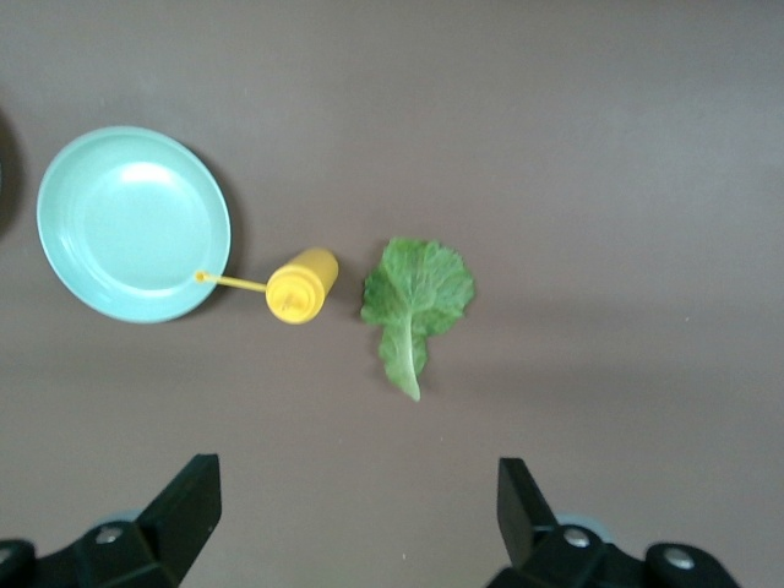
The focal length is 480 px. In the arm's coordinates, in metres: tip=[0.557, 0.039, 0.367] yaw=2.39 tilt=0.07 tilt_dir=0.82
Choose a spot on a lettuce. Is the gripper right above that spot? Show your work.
Lettuce: at (417, 295)
Spot straight below the gripper: (381, 290)
Error right in the picture: about 0.038 m
Error up in the picture: about -0.004 m
Picture right, in the arm's axes = (cos(yaw), sin(yaw)) = (cos(2.39), sin(2.39)) = (-0.731, 0.683)
Picture up, in the arm's axes = (-sin(yaw), cos(yaw)) = (-0.683, -0.731)
Move = error right * picture right + error up * picture up = 0.038 * (-0.731, 0.683) + (-0.004) * (-0.683, -0.731) = (-0.025, 0.029) m
New position = tip + move = (0.557, 0.039) + (-0.025, 0.029) = (0.532, 0.068) m
Length of the move = sqrt((-0.025)^2 + 0.029^2) = 0.038 m
Lined up (within 0.02 m)? 0.038 >= 0.02, so no
